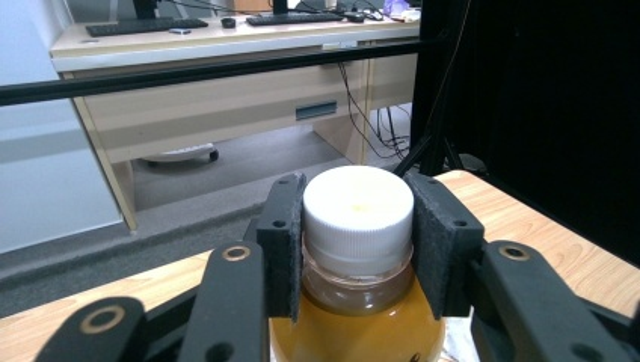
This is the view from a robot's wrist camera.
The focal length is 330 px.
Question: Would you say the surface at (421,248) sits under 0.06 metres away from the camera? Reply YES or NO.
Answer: NO

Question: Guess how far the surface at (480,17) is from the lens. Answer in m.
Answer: 1.30 metres

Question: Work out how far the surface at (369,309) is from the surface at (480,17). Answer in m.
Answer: 1.54 metres

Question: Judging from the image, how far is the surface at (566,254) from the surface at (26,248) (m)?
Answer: 1.73 metres

